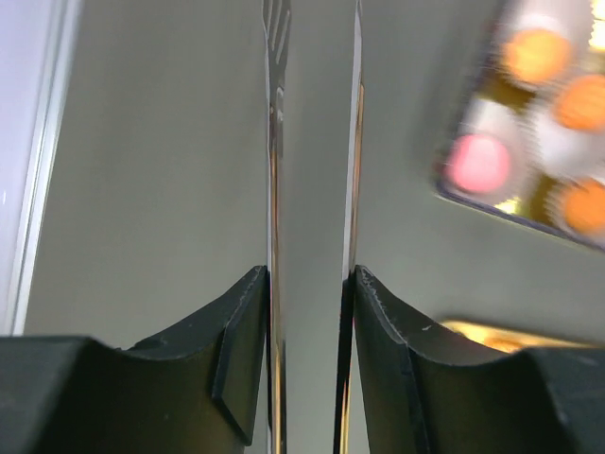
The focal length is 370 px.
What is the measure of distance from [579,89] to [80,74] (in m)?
0.413

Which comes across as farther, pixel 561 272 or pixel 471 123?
pixel 561 272

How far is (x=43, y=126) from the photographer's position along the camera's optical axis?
13.54 inches

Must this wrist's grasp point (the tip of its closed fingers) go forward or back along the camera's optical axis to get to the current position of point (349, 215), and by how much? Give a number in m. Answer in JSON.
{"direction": "forward", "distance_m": 0.172}

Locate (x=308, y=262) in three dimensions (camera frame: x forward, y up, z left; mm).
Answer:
(329, -31, -1)

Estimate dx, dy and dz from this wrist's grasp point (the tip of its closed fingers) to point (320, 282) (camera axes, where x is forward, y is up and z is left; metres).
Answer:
(0.181, -0.030, -0.011)

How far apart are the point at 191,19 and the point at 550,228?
1.114 feet

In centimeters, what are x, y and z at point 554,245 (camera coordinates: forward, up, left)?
(30.7, -1.5, -20.7)

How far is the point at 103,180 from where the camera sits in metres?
0.340

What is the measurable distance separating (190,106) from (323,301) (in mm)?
210

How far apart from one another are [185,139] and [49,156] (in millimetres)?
136

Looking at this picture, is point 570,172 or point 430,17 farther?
point 430,17

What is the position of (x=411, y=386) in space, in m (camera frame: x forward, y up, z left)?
(0.063, -0.027, -0.018)

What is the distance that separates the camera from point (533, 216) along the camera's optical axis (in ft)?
0.909

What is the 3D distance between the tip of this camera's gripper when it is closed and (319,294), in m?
0.187

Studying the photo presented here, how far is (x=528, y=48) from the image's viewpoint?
272mm

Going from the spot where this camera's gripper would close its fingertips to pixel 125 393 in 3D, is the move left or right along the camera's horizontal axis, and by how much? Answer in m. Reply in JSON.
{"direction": "left", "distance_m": 0.023}

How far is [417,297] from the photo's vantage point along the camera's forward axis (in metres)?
0.323

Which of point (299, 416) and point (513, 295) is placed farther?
point (299, 416)

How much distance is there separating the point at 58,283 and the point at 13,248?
5.5cm

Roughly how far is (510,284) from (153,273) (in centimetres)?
32.0

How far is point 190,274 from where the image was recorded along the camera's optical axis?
0.341m

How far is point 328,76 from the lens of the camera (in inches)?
12.21

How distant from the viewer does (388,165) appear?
314 millimetres

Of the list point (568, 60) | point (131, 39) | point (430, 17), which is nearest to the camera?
point (568, 60)

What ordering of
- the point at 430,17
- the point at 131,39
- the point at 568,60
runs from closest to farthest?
the point at 568,60, the point at 430,17, the point at 131,39

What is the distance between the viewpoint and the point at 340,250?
32.5 centimetres
